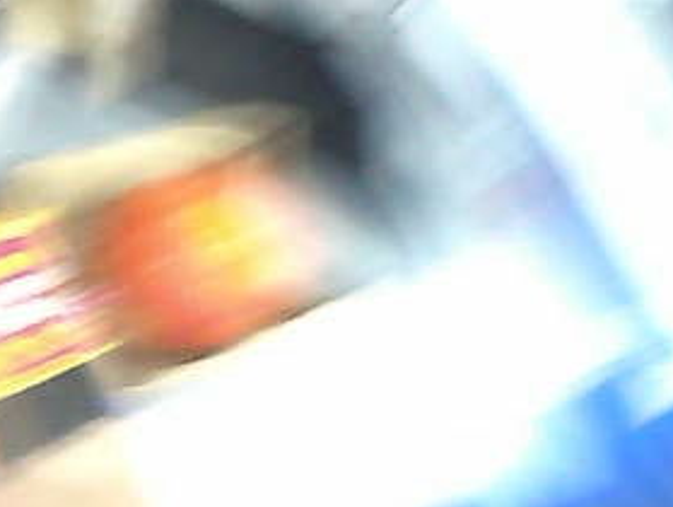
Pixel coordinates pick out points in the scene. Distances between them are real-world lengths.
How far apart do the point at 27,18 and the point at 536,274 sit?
0.272 m

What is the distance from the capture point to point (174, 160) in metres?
0.521

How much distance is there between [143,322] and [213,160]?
93 millimetres

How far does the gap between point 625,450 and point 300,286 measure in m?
0.181

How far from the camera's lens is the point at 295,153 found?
0.556 metres

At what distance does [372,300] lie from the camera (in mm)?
539

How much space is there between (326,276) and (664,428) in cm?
18.4

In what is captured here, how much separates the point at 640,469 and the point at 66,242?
290 millimetres

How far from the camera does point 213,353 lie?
1.601ft

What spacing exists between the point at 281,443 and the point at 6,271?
0.133 m

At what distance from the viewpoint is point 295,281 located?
0.523 meters

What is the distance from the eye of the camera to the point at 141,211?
0.502 m

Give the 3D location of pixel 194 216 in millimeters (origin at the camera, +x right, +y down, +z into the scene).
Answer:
(-64, -17, 514)

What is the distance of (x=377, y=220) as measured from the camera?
562 mm

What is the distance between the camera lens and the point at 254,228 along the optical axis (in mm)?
526

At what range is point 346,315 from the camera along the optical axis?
20.82 inches

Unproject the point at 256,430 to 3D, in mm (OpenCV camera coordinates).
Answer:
(-34, 77, 482)

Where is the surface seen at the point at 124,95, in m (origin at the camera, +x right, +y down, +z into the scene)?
(-0.096, -0.072, 0.524)
